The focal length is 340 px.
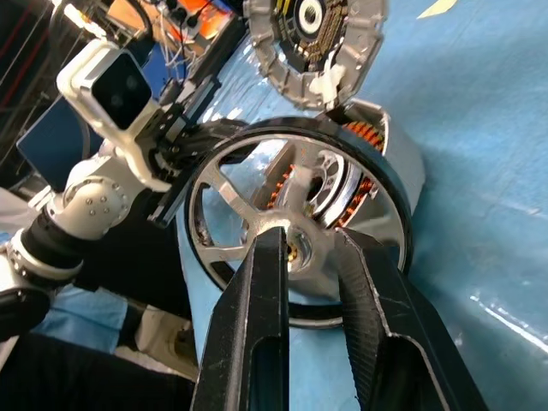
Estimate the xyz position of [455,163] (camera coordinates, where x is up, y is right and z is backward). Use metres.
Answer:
(0.018, 0.078, -0.141)

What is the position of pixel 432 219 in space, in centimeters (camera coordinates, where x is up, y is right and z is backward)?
(-0.5, 6.5, -13.4)

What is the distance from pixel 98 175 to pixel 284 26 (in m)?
0.203

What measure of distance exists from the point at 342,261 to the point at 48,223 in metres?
0.296

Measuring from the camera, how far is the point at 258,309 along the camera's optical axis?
0.208ft

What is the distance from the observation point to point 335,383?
4.88 inches

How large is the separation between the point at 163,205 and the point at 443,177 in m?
0.178

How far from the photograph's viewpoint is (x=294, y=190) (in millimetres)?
121

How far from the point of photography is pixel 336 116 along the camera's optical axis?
167mm

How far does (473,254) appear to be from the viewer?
11.3cm

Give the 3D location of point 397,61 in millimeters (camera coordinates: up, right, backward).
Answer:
(96, 84, -221)

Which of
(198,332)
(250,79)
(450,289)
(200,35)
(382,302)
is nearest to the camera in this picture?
(382,302)

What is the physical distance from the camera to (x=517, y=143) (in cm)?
12.4

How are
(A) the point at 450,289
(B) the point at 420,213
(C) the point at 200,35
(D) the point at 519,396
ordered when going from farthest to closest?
(C) the point at 200,35
(B) the point at 420,213
(A) the point at 450,289
(D) the point at 519,396

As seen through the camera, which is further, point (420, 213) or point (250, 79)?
point (250, 79)

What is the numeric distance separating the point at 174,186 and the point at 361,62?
154 mm

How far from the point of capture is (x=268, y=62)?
19.4 centimetres

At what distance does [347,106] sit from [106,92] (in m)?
0.149

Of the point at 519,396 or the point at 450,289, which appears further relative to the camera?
the point at 450,289

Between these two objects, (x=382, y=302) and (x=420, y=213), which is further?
(x=420, y=213)

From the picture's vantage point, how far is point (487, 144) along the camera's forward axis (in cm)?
13.4

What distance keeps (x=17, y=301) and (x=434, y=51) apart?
1.247 ft

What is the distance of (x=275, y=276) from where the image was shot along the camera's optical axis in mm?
72
